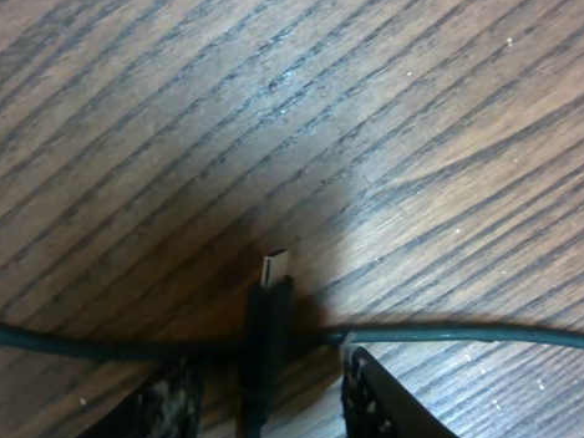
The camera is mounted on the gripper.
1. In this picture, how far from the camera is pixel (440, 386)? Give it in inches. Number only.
4.2
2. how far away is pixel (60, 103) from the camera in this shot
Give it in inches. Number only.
3.6
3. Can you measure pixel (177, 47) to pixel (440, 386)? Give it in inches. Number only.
4.2
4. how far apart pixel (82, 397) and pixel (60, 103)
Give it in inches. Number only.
2.8
